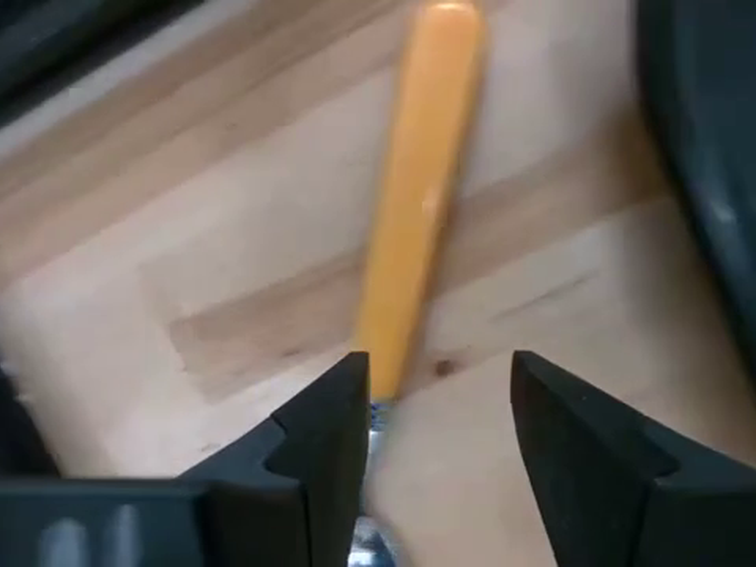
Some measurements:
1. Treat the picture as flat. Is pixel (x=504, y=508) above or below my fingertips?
below
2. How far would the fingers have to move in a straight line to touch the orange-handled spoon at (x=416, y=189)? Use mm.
45 millimeters
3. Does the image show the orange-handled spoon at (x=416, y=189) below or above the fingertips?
above
